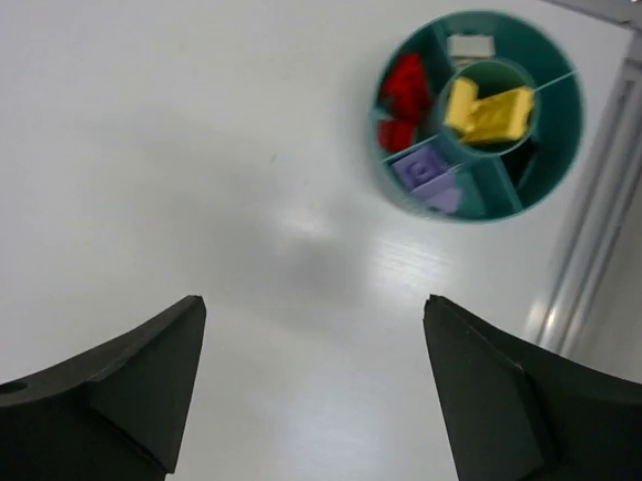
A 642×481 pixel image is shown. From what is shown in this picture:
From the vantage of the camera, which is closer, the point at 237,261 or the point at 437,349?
the point at 437,349

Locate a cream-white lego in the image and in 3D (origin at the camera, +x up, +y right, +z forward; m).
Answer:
(470,47), at (0.143, 0.111, 0.321)

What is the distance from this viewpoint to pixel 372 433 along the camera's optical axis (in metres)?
0.407

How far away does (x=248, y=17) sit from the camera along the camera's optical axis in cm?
39.8

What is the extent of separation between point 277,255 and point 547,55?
0.266 metres

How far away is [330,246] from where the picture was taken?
402mm

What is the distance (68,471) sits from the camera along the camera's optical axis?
0.068 metres

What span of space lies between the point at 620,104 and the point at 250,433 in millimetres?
464

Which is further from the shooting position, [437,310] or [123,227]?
[123,227]

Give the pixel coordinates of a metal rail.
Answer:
[602, 226]

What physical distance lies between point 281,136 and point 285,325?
0.174 meters

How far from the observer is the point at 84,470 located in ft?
0.237

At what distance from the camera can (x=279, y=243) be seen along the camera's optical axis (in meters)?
0.404

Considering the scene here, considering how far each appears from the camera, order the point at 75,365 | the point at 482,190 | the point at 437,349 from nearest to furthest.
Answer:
the point at 75,365, the point at 437,349, the point at 482,190

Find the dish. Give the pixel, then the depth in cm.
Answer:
(558,137), 32.3 cm

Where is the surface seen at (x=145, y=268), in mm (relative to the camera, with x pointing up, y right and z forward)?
(-27, -165, 409)

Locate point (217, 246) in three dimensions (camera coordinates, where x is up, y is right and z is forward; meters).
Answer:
(-0.006, -0.096, 0.406)

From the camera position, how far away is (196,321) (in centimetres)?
14.0

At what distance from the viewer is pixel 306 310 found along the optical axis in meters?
0.405

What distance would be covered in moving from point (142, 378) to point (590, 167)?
0.427 m
